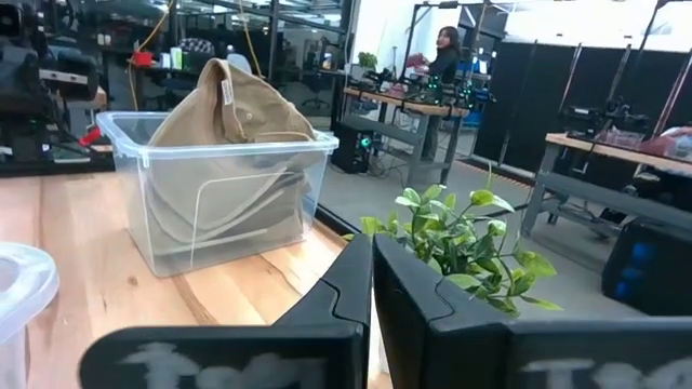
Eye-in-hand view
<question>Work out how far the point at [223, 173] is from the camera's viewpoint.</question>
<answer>36.0 cm</answer>
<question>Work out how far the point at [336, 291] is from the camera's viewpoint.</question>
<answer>7.0 cm</answer>
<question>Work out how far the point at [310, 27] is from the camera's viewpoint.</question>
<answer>439.0 cm</answer>
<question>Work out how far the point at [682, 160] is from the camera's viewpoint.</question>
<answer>212.6 cm</answer>
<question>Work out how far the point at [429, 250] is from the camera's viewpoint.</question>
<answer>26.3 cm</answer>
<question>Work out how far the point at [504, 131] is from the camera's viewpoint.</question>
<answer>447.2 cm</answer>
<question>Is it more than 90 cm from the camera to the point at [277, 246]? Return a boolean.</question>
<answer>false</answer>
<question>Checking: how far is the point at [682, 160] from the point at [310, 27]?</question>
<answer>385.7 cm</answer>
